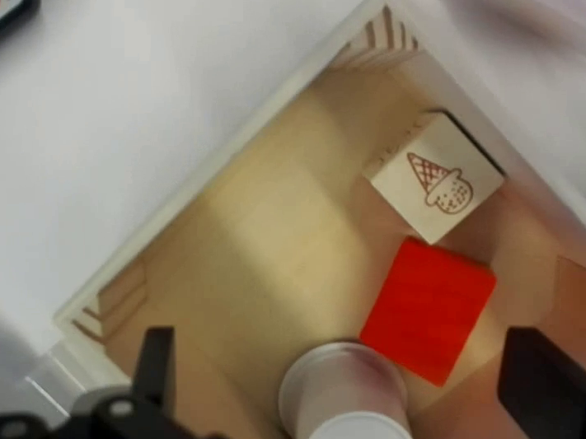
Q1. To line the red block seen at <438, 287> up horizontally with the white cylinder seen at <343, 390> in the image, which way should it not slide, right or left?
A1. right

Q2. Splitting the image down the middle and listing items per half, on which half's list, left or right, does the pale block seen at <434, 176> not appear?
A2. left

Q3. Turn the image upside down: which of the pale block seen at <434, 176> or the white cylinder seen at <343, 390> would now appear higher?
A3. the white cylinder

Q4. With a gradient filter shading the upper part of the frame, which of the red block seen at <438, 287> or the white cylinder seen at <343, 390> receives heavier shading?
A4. the red block

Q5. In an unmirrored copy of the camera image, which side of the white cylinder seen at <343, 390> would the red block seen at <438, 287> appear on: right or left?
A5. right

